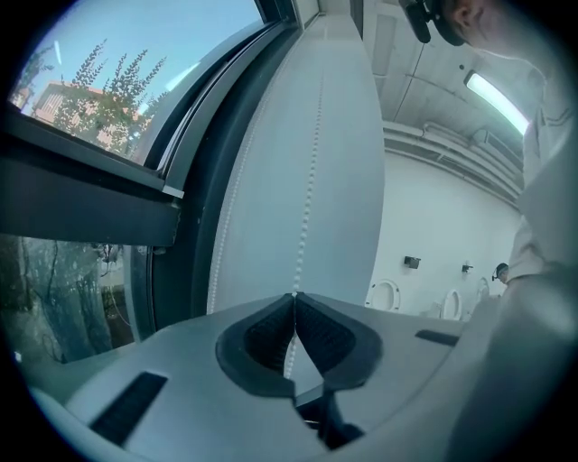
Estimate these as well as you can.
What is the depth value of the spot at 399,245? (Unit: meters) Approximately 1.413 meters.
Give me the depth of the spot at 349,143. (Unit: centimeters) Close to 16.1 centimeters.
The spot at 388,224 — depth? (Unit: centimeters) It's about 147.0 centimeters away.
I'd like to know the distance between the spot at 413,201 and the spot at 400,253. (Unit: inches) Around 28.0 inches, point to point.
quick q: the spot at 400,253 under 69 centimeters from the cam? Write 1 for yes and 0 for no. 0
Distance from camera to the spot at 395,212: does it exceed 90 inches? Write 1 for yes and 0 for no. 0
